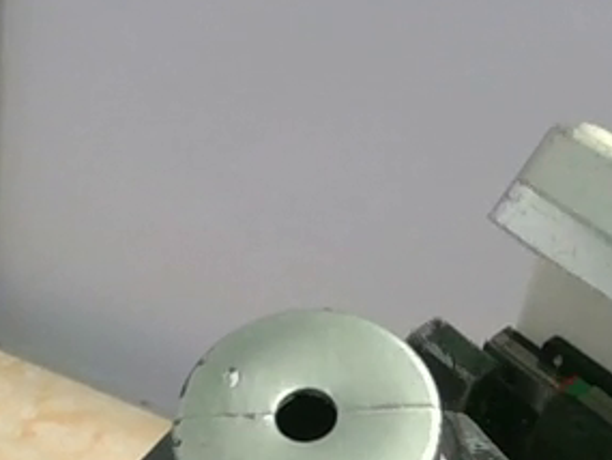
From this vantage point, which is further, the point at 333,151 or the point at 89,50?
the point at 89,50

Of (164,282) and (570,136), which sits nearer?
(570,136)

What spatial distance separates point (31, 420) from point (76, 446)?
0.051 meters

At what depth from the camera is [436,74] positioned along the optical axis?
71.9 centimetres

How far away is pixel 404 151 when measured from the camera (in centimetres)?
74.5

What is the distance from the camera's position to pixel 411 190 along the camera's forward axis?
29.65 inches

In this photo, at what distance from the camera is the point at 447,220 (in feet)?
2.460

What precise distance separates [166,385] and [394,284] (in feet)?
0.879

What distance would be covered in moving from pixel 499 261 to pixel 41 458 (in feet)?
1.340

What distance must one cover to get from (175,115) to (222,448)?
73.8 centimetres

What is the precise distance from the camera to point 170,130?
823 mm

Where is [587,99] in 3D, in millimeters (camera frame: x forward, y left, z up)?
(682, -205, 94)

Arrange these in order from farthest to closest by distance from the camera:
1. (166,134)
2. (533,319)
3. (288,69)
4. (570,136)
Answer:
(166,134) > (288,69) > (533,319) > (570,136)

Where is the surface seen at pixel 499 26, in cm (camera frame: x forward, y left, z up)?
(69.1, -14.2, 14.7)

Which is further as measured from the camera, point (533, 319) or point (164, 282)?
point (164, 282)

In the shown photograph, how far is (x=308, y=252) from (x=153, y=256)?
15.7 centimetres

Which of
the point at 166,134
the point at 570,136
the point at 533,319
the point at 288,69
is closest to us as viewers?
the point at 570,136

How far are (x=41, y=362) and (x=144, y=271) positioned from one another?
0.584 feet

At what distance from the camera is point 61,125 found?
2.842 ft

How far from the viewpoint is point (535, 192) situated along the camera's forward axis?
0.175m

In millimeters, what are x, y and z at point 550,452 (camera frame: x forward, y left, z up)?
(207, -56, -51)

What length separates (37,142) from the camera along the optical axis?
0.882 meters

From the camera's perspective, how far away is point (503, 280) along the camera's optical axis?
746mm
